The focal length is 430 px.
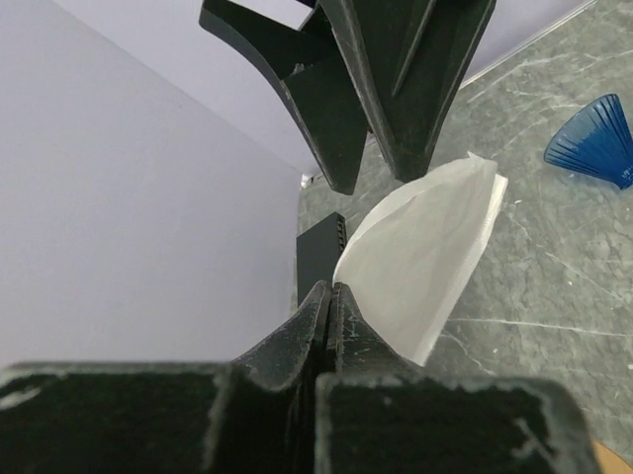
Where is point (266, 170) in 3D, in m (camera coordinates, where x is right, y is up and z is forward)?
(-0.098, 0.134, 0.873)

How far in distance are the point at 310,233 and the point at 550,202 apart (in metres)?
0.415

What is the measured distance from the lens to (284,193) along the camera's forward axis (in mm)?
886

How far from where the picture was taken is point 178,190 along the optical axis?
0.699m

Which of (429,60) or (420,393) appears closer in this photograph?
(420,393)

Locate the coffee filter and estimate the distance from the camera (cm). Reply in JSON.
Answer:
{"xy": [428, 257], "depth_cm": 16.7}

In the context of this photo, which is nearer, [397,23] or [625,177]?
[397,23]

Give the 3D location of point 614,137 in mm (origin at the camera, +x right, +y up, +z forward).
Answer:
(310, 104, 416)

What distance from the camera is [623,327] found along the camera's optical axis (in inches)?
14.78

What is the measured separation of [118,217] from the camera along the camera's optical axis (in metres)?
0.607

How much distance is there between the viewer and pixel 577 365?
391 millimetres

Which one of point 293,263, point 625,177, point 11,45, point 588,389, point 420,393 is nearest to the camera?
point 420,393

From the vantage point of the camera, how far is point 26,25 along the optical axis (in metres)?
0.629

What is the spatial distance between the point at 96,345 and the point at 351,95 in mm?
450

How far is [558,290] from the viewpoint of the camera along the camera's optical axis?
43.5 centimetres

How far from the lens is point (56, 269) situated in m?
0.527

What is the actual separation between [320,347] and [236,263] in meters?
0.650

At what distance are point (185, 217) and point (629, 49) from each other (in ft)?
2.134
